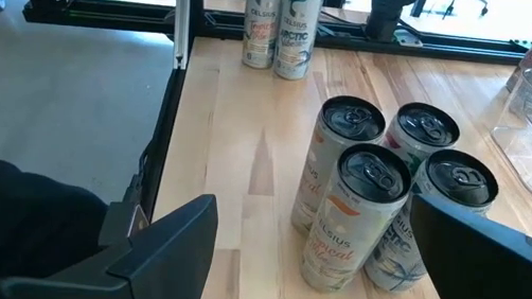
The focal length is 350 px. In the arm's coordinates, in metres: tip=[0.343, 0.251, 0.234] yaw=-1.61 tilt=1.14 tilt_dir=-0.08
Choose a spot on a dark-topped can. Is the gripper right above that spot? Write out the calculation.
Dark-topped can: pixel (422, 133)
Spot straight below the gripper: below the picture
Error right in the picture ~ 0.110 m
Error up in the picture ~ 0.145 m
Picture right, in the arm's axes = (cos(yaw), sin(yaw)) = (cos(-1.61), sin(-1.61)) = (-0.039, -0.999)
Picture up, in the arm's axes = (-sin(yaw), cos(yaw)) = (0.999, -0.039)
Move = error right * picture right + error up * picture up = 0.110 * (-0.039, -0.999) + 0.145 * (0.999, -0.039) = (0.141, -0.116) m
New position = tip + move = (0.343, 0.251) + (0.141, -0.116) = (0.484, 0.135) m
Length of the move = sqrt(0.141**2 + (-0.116)**2) = 0.183 m
Lined up (within 0.02 m)? 0.183 >= 0.02, so no
